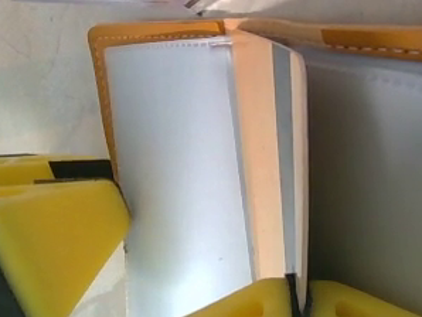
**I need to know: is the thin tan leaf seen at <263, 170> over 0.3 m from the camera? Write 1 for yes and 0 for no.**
0

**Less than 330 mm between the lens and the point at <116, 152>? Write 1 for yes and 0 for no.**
1

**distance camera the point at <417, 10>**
8.2 cm

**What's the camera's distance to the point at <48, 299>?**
13.8 cm

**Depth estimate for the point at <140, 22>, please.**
14.6 cm

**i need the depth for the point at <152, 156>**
15.5 cm

